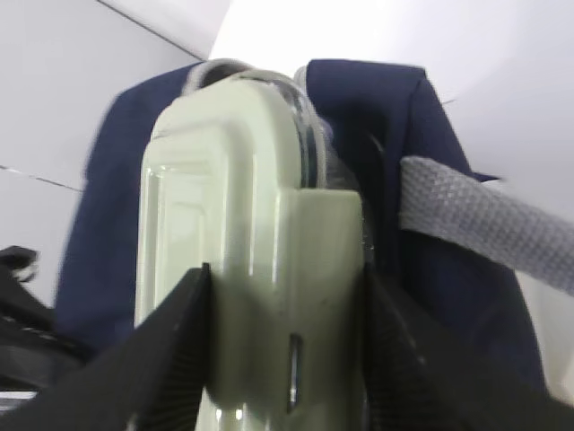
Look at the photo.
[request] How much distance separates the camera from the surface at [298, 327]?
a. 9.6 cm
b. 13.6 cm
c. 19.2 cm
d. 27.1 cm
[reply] a. 9.6 cm
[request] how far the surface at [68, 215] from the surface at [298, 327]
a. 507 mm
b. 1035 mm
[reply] b. 1035 mm
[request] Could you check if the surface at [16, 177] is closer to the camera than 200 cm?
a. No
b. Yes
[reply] b. Yes
